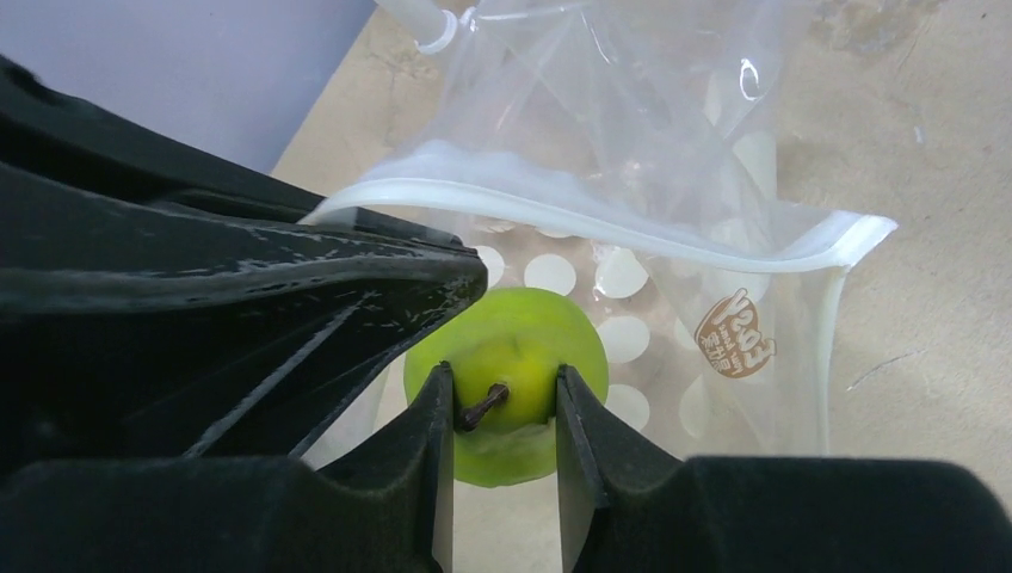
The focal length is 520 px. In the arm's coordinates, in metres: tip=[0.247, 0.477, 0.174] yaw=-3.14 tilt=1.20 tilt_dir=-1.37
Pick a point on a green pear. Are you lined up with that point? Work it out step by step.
Green pear: at (525, 333)
Where the gripper would land if lowered vertically: (508, 385)
Error right in the picture ≈ 0.007 m
Error up in the picture ≈ 0.014 m
Picture right, in the arm's axes = (cos(yaw), sin(yaw)) = (cos(-3.14), sin(-3.14)) = (-1.000, -0.002)
Picture up, in the arm's axes = (-sin(yaw), cos(yaw)) = (0.002, -1.000)
Move = error right * picture right + error up * picture up = 0.007 * (-1.000, -0.002) + 0.014 * (0.002, -1.000) = (-0.007, -0.014) m
New position = tip + move = (0.247, 0.477) + (-0.007, -0.014) = (0.240, 0.463) m
Distance to move = sqrt((-0.007)^2 + (-0.014)^2) = 0.016 m
Lined up (within 0.02 m)? 0.016 < 0.02, so yes
